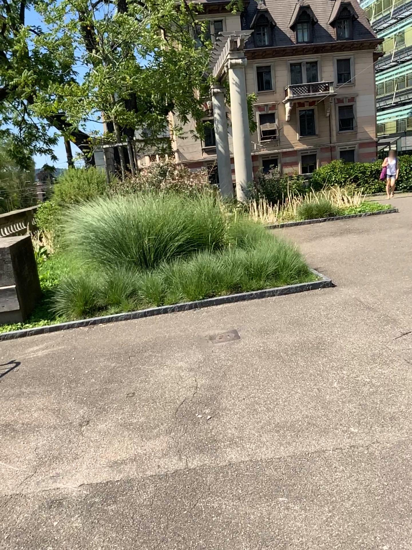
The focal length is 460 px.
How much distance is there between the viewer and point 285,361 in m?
3.53

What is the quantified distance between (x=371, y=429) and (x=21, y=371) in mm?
2934

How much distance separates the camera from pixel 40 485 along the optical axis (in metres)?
2.45

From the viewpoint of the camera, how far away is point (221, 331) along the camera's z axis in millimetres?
4426

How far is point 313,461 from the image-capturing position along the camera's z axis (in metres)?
2.31

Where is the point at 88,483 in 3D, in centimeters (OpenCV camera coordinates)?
(-61, 112, 241)

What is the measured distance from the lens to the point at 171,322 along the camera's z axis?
16.3 feet

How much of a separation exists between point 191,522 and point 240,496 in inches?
10.3

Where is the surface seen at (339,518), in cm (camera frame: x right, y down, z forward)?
(56, 104, 193)

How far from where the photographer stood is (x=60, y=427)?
3.01 metres

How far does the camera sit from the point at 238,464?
2.38m

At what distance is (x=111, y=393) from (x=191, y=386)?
1.96ft

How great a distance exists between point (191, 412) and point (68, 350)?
1.90 meters

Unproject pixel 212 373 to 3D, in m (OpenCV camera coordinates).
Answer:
(0.06, 0.79, 3.49)

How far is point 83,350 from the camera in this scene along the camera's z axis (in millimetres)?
4375

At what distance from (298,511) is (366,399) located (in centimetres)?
101

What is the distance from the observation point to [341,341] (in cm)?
374

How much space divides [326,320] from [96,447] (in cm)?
243
